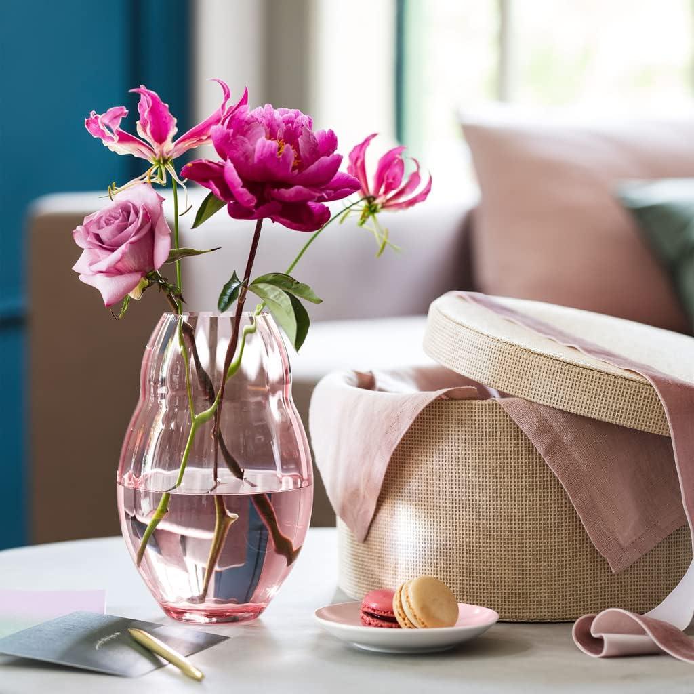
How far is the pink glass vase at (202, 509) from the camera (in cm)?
180.9
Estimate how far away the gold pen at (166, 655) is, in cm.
171.7
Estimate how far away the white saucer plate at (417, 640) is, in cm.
173.7
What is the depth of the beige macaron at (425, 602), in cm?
175.5
